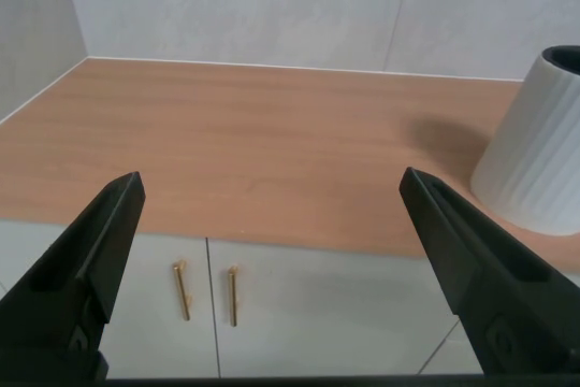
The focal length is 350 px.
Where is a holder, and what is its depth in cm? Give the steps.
Pixel: (539, 140)
Edges: (531, 68), (531, 230)
Size in pixels = 230 − 68 = 162 px
Actual size ≈ 21.3 cm
Depth = focal length × actual size / size in pixels = 350 × 21.3 / 162 = 46.0 cm
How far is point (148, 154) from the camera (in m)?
0.583
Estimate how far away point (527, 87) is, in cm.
41.5
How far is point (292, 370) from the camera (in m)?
0.772
